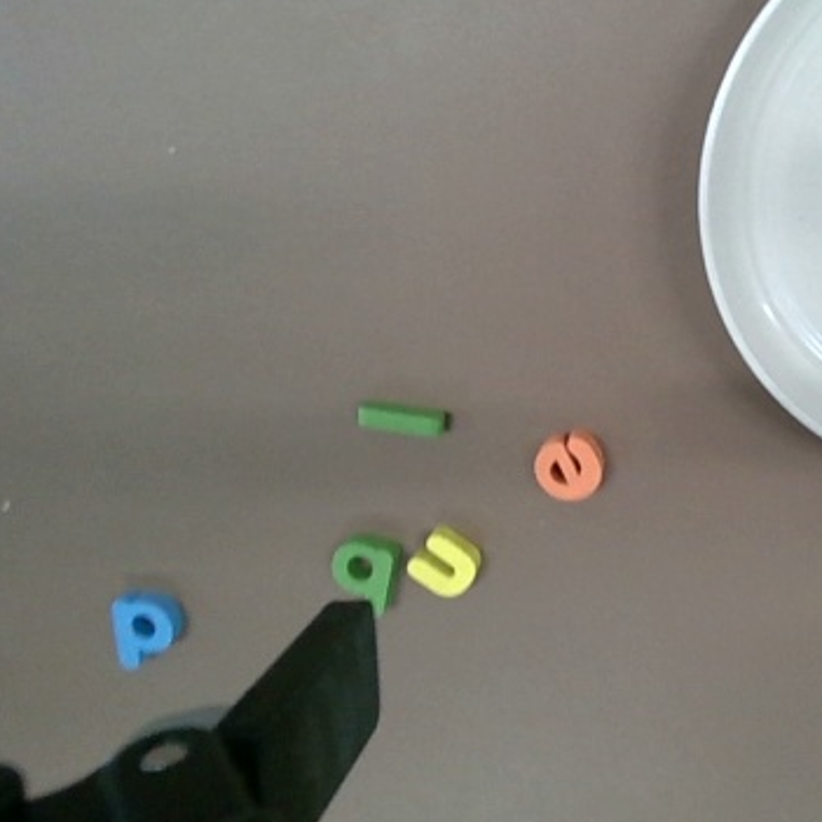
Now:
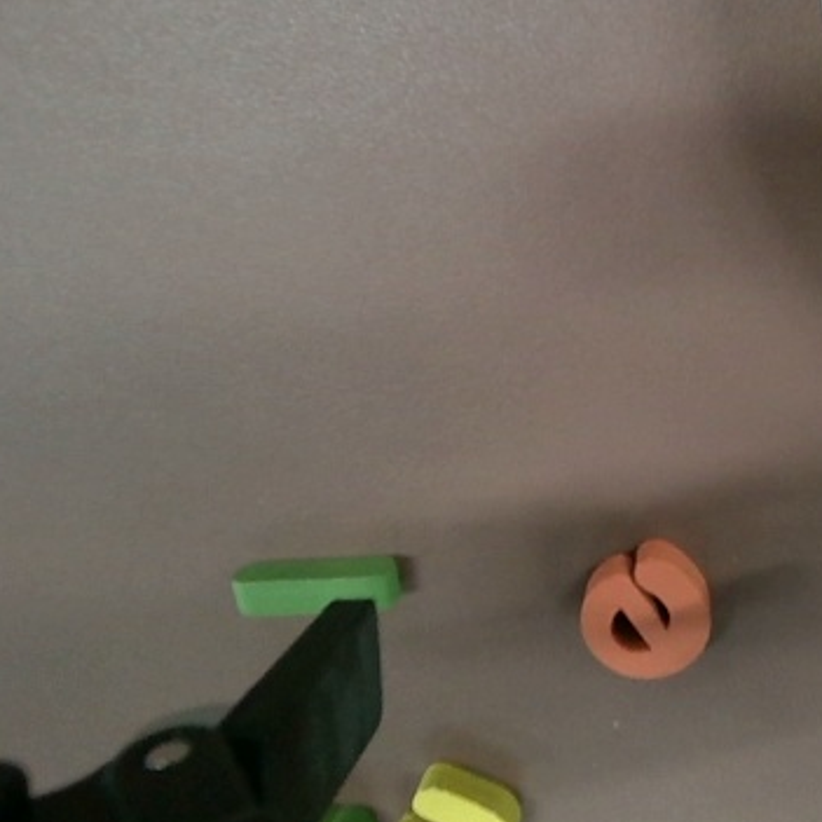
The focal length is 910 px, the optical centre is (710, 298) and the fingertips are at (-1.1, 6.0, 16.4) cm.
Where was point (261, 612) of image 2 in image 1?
[371, 427]
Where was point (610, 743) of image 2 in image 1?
[538, 532]
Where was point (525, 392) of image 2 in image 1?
[528, 339]
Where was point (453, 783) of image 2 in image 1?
[449, 536]
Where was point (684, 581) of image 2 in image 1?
[591, 453]
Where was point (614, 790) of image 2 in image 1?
[534, 557]
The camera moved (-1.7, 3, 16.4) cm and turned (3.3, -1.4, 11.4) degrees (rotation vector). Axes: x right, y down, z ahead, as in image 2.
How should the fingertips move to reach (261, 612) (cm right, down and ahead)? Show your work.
Same point in image 1: (371, 427)
Lens distortion: small
With the camera's turn undone = (371, 427) rotated by (-3.3, 1.4, -11.4) degrees = (429, 542)
Parallax in x = 429 − 261 = 168 px
Pixels from centre = 429 − 710 = -281 px
Depth = (focal length × move right − pixels from centre × move ahead) ÷ parallax = (910 × (-1.7) − (-281) × 16.4) ÷ 168 = (-1547 − (-4608.4)) ÷ 168 = 3061.4 ÷ 168 = 18.2 cm
Right of the camera = (x − centre x) × depth ÷ focal length = (261 − 710) × 18.2 ÷ 910 = -9.0 cm
Down from the camera = (y − centre y) × depth ÷ focal length = (612 − 298) × 18.2 ÷ 910 = 6.3 cm
Offset = (right, down, depth) − fingertips = (-9.0, 6.3, 18.2) − (-1.1, 6.0, 16.4) = (-7.9, 0.3, 1.8) cm
Between the fingers? no
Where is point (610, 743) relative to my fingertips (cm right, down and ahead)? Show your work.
Same point in image 1: (538, 532)
Lens distortion: small
With the camera's turn undone = (538, 532) rotated by (-3.3, 1.4, -11.4) degrees = (613, 615)
Parallax in y = 615 − 743 = -128 px
Pixels from centre = 615 − 298 = 317 px
Depth = (focal length × move down − pixels from centre × move ahead) ÷ parallax = (910 × 3 − 317 × 16.4) ÷ (-128) = (2730 − 5198.8) ÷ (-128) = -2468.8 ÷ (-128) = 19.3 cm
Right of the camera = (x − centre x) × depth ÷ focal length = (610 − 710) × 19.3 ÷ 910 = -2.1 cm
Down from the camera = (y − centre y) × depth ÷ focal length = (743 − 298) × 19.3 ÷ 910 = 9.4 cm
Offset = (right, down, depth) − fingertips = (-2.1, 9.4, 19.3) − (-1.1, 6.0, 16.4) = (-1.0, 3.4, 2.9) cm
Between the fingers? no
